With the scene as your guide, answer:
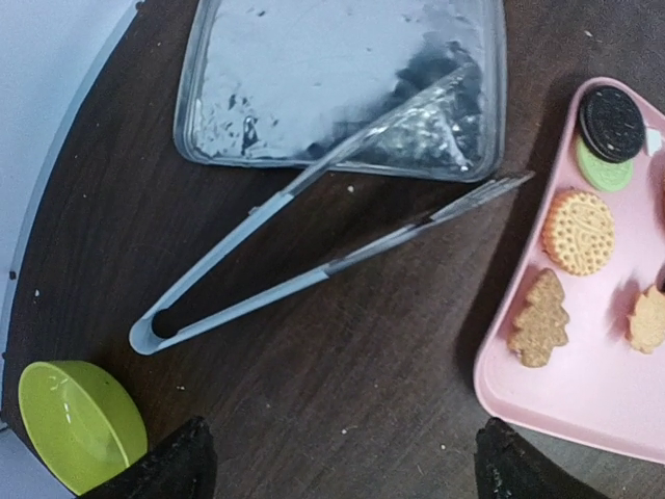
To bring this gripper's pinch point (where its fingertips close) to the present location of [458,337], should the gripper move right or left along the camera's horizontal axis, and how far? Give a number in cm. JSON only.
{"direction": "right", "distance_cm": 6.5}

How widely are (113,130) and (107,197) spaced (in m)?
0.047

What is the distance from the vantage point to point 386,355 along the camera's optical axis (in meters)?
0.192

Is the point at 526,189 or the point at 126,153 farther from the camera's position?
the point at 126,153

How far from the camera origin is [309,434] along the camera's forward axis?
201mm

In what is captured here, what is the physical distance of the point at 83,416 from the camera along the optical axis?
20.6 centimetres

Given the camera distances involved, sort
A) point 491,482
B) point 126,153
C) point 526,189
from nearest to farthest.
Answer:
point 491,482 → point 526,189 → point 126,153

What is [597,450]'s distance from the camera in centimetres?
18.4

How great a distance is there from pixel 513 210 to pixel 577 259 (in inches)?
1.81

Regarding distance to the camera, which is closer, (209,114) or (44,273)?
(209,114)

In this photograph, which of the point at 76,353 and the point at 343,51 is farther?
the point at 76,353

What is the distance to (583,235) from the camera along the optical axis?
162 mm

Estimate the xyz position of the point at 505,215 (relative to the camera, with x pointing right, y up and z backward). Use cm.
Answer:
(9.1, 2.5, -17.9)

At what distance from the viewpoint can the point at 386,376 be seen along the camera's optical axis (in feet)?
0.633

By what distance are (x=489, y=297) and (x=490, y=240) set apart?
3.2 cm

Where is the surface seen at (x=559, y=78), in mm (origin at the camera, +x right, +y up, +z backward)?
(135, 113, -168)

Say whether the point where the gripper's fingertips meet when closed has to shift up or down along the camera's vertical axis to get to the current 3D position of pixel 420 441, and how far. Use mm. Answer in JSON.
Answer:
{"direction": "down", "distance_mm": 60}

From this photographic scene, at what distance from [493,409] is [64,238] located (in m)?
0.317

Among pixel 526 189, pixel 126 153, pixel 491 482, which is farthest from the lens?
pixel 126 153

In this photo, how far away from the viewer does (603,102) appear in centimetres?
14.6

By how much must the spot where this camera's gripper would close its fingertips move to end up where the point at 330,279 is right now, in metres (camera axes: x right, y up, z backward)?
(-0.007, 0.043, -0.098)

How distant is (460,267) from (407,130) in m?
0.080

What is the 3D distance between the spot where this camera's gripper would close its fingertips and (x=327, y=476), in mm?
143

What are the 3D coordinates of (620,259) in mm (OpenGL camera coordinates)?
(174, 1, -170)

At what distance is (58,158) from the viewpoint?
0.205 metres

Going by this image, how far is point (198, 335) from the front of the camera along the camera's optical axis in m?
0.202

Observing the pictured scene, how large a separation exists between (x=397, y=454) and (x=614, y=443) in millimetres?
165
